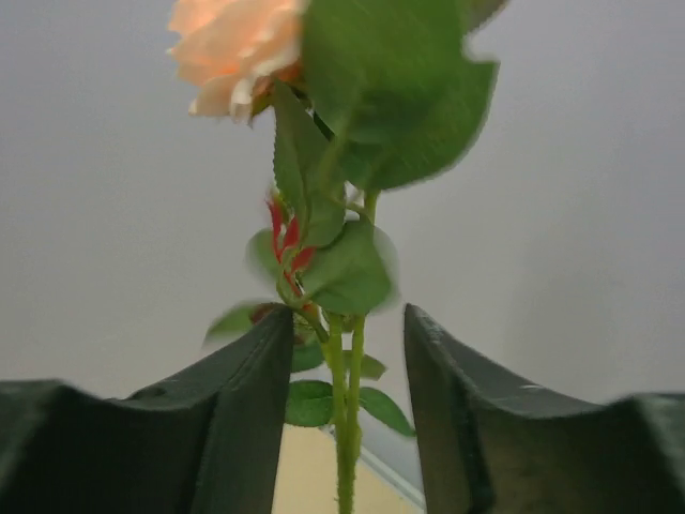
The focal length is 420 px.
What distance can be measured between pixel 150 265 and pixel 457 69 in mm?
419

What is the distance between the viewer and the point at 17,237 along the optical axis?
0.349 metres

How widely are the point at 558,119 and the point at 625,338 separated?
0.191 metres

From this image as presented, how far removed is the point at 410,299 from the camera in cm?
50.6

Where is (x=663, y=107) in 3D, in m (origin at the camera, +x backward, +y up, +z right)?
(-0.292, 0.109, 0.219)

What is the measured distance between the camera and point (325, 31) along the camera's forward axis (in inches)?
3.83

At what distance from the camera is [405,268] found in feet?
1.632

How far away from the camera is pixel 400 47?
94 millimetres

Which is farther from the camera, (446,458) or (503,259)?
(503,259)

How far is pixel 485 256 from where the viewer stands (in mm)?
420

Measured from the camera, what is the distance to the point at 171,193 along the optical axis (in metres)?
0.433

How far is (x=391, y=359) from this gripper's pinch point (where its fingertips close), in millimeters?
428

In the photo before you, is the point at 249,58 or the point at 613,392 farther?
the point at 613,392

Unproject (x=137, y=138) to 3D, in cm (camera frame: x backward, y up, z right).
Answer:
(-39.4, 11.8, -20.1)

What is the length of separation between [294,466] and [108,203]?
16.23 inches

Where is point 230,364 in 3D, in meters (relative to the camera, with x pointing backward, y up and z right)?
(-0.091, -0.022, -0.026)

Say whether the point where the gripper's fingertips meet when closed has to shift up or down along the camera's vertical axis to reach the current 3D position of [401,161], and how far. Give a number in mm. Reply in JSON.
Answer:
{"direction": "up", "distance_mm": 45}

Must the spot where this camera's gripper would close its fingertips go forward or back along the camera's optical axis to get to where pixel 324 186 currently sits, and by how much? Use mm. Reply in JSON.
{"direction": "back", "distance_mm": 34}

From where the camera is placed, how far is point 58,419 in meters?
0.036

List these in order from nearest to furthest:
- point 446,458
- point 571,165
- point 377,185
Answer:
point 446,458 → point 377,185 → point 571,165

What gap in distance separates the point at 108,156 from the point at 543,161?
38.6 cm

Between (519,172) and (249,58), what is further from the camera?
(519,172)

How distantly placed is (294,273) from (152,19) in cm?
36.4

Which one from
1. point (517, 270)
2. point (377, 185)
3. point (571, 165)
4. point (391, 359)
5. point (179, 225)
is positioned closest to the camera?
point (377, 185)

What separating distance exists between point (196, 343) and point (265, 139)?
0.848ft

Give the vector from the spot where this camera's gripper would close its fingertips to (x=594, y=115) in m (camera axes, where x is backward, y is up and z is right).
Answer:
(-0.171, 0.132, 0.189)

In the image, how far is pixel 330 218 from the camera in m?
0.121
